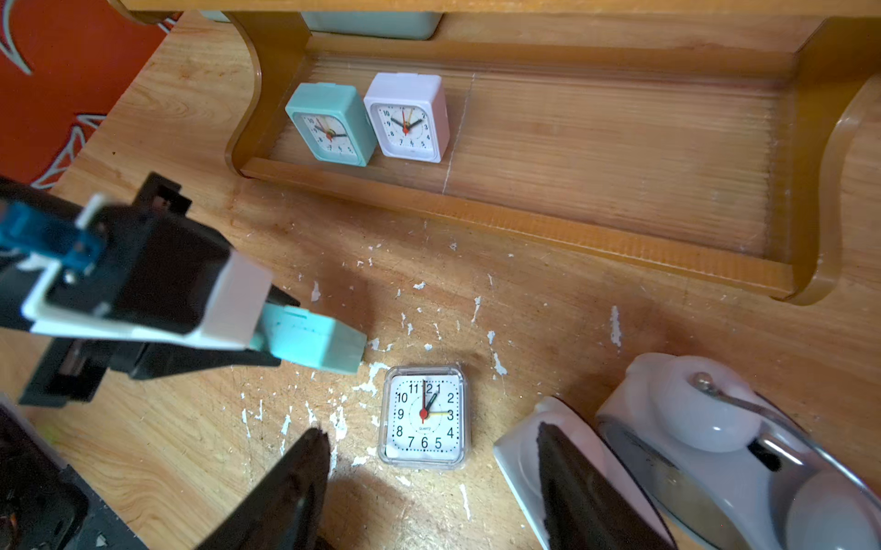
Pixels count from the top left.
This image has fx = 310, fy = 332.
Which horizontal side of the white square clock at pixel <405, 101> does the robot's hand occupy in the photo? right
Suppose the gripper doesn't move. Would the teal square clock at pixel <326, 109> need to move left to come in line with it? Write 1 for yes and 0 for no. 0
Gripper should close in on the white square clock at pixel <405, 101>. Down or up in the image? up
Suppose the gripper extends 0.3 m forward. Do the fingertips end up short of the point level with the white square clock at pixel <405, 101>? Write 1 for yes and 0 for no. 0
